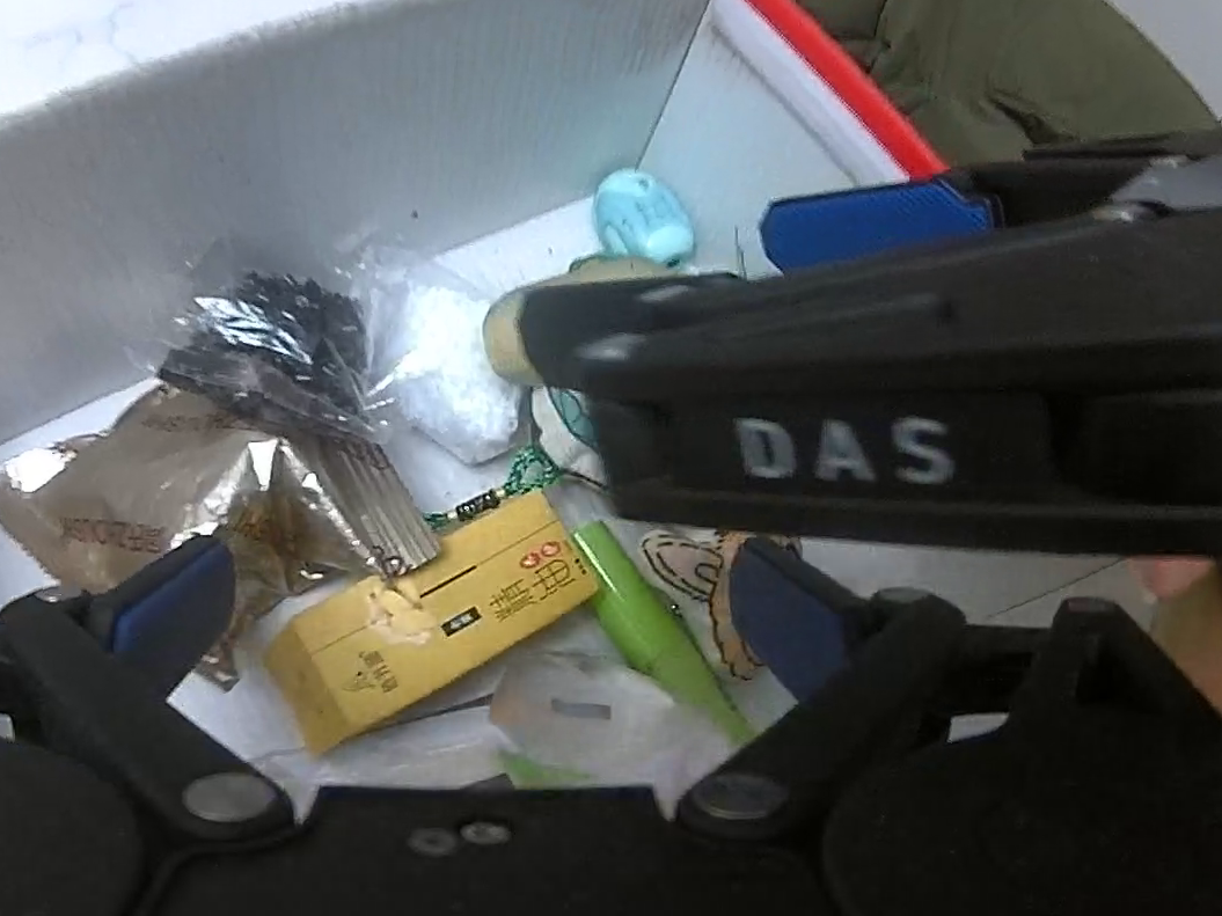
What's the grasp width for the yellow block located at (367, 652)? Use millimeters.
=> roughly 26mm
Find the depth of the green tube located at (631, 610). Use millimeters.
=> Looks like 211mm.
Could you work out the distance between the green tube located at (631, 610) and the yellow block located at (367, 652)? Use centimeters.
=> About 7.0cm, straight-line.
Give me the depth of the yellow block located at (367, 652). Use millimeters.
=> 182mm or so.
